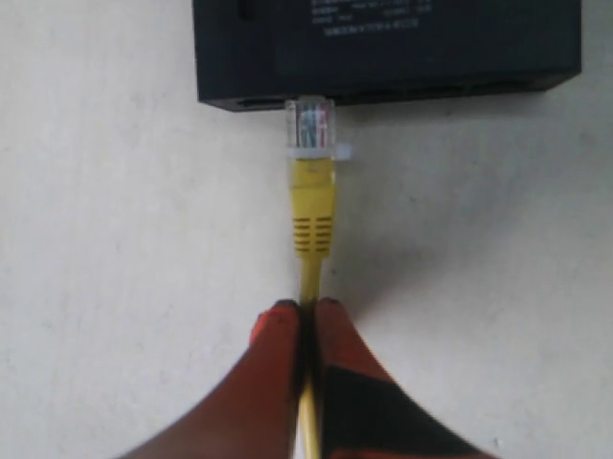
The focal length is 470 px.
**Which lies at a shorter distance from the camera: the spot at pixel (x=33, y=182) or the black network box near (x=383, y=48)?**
The black network box near (x=383, y=48)

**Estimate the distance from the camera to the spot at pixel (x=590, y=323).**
0.119 metres

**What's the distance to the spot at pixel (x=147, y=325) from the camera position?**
0.146 metres

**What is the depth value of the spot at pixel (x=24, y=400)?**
0.159 metres

